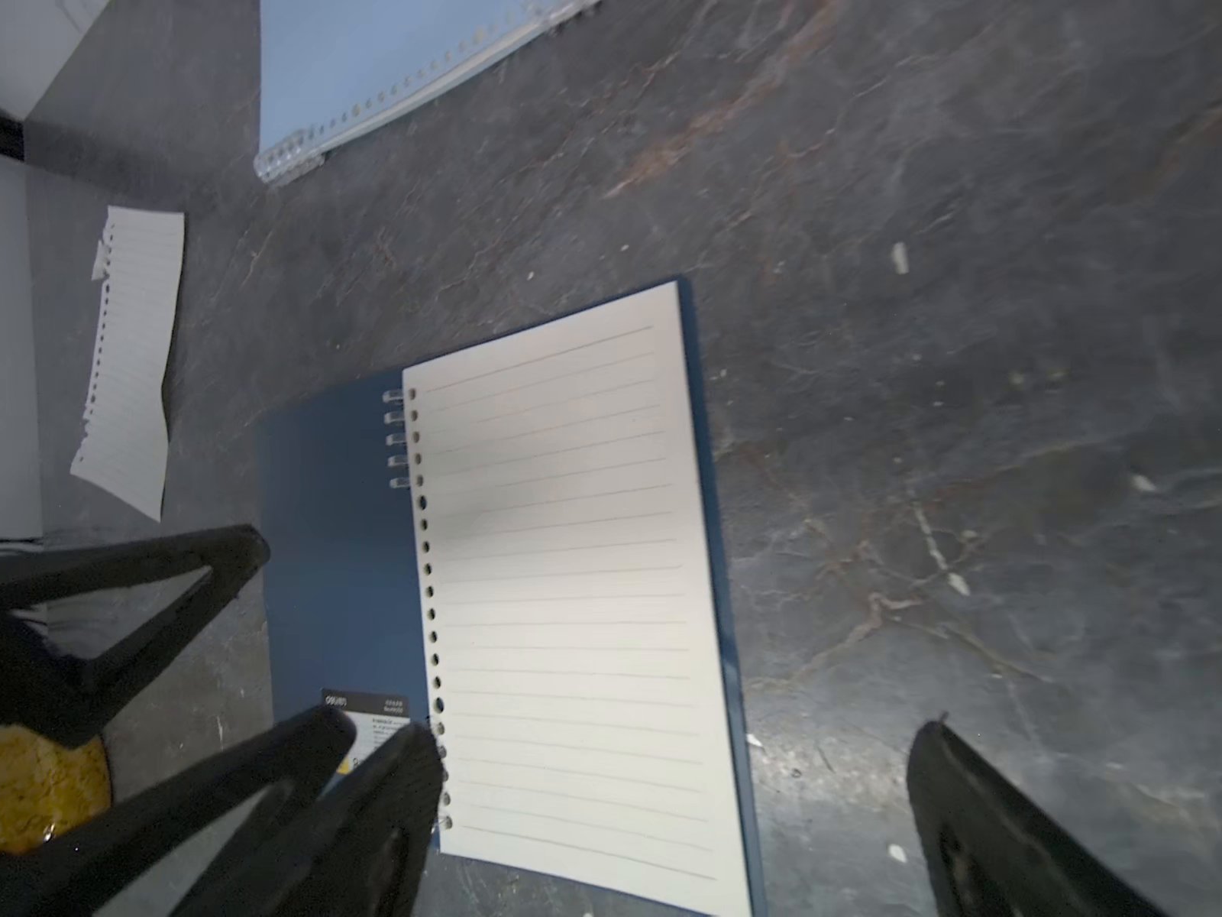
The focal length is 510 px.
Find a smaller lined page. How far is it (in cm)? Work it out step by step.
Pixel: (122, 447)
Endpoints: (115, 495), (147, 211)
Apparent span = √((147 - 115)² + (495 - 211)²) = 286 px
Actual span ≈ 20.8 cm
Depth = focal length · actual span / apparent span = 510 · 20.8 / 286 = 37.1 cm
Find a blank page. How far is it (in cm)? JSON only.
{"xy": [576, 689], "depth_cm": 20.4}
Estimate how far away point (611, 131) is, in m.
0.20
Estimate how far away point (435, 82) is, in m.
0.24
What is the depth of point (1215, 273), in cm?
12.0
